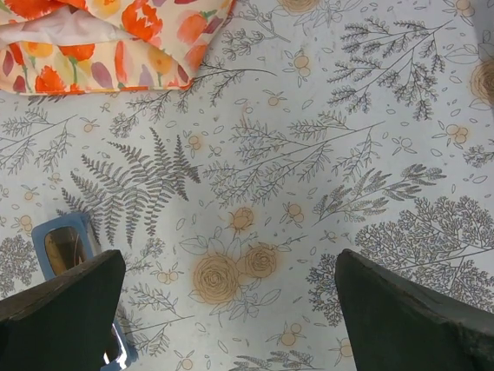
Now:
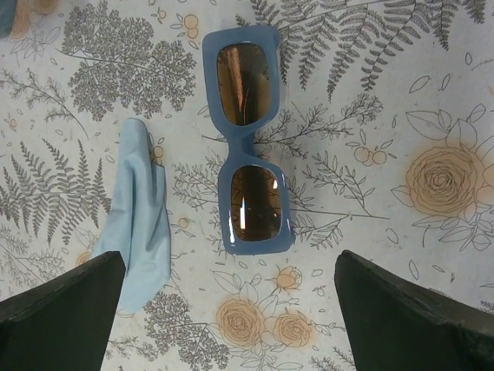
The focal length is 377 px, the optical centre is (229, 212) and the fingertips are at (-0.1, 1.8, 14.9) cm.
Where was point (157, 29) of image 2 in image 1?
[1, 230]
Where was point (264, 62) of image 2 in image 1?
[77, 235]
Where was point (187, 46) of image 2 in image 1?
[26, 237]
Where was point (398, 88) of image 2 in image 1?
[169, 229]
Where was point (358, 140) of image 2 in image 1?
[157, 268]
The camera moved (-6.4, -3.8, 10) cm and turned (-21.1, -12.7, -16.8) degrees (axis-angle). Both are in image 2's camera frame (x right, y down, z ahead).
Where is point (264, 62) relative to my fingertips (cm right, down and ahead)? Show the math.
In image 1: (77, 235)
Lens distortion: small
Without the rotation = (77, 235) rotated by (21.1, 12.7, 16.8) degrees = (181, 63)
Disparity in x = 181 - 264 = -83 px
Pixels from centre = 181 - 229 = -48 px
Depth = (focal length * move right - pixels from centre * move ahead) / disparity = (377 * (-6.4) - (-48) * 10) / (-83) = (-2412.8 - (-480)) / (-83) = -1932.8 / (-83) = 23.3 cm
Right of the camera = (x - centre x) * depth / focal length = (264 - 229) * 23.3 / 377 = 2.2 cm
Down from the camera = (y - centre y) * depth / focal length = (62 - 212) * 23.3 / 377 = -9.3 cm
Offset = (right, down, depth) - fingertips = (2.2, -9.3, 23.3) - (-0.1, 1.8, 14.9) = (2.3, -11.1, 8.4) cm
Between the fingers? no
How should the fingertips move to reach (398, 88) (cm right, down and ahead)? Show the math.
In image 1: (169, 229)
Lens distortion: small
Without the rotation = (169, 229) rotated by (21.1, 12.7, 16.8) degrees = (271, 81)
Disparity in x = 271 - 398 = -127 px
Pixels from centre = 271 - 229 = 42 px
Depth = (focal length * move right - pixels from centre * move ahead) / disparity = (377 * (-6.4) - 42 * 10) / (-127) = (-2412.8 - 420) / (-127) = -2832.8 / (-127) = 22.3 cm
Right of the camera = (x - centre x) * depth / focal length = (398 - 229) * 22.3 / 377 = 10.0 cm
Down from the camera = (y - centre y) * depth / focal length = (88 - 212) * 22.3 / 377 = -7.3 cm
Offset = (right, down, depth) - fingertips = (10.0, -7.3, 22.3) - (-0.1, 1.8, 14.9) = (10.1, -9.1, 7.4) cm
Between the fingers? no
